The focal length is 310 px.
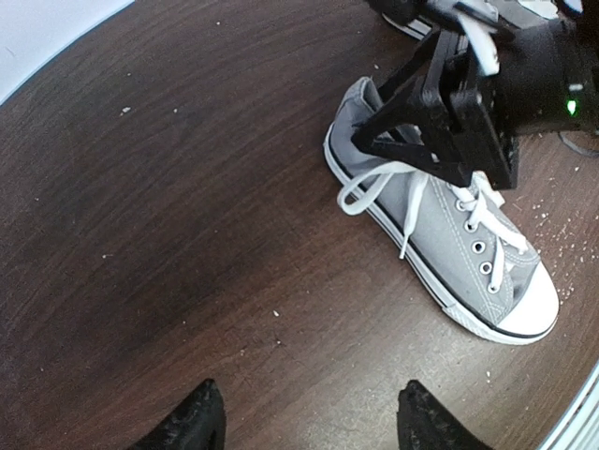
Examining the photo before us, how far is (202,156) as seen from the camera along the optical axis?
251mm

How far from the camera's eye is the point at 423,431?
0.240 ft

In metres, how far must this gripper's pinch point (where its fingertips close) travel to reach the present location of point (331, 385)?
0.14

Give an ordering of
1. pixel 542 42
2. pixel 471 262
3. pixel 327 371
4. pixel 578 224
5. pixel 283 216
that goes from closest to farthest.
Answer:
pixel 542 42 → pixel 471 262 → pixel 327 371 → pixel 283 216 → pixel 578 224

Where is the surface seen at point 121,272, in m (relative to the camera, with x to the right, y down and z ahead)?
(-0.152, 0.031, 0.227)

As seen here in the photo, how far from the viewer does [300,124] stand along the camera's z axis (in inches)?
10.37

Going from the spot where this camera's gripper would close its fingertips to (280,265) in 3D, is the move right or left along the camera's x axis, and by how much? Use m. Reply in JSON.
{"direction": "left", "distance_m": 0.022}

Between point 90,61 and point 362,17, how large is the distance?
0.32 meters

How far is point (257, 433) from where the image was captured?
0.21 meters

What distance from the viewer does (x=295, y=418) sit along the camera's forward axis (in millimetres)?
213

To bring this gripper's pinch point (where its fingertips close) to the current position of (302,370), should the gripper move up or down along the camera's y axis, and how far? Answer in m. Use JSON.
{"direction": "down", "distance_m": 0.049}

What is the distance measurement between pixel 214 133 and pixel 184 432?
0.24 metres

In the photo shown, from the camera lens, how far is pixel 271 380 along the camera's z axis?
0.22m

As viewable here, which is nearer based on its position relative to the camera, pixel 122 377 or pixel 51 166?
pixel 122 377

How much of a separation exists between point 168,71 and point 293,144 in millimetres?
156

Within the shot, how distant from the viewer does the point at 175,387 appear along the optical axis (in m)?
0.21

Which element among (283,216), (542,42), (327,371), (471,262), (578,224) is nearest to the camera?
(542,42)

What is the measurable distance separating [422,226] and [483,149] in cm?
9.0

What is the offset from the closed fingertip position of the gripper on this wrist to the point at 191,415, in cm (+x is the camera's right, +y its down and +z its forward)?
(-3.3, -0.4, -2.1)

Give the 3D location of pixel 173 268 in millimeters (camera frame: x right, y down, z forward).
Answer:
(-105, 27, 231)

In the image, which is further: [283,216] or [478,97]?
[283,216]

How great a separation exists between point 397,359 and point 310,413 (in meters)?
0.08

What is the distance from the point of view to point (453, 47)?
0.13 meters

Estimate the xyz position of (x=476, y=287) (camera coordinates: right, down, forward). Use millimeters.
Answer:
(122, 38, 202)

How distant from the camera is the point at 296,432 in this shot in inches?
8.30

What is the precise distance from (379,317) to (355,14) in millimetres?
323

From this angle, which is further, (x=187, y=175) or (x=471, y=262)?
(x=187, y=175)
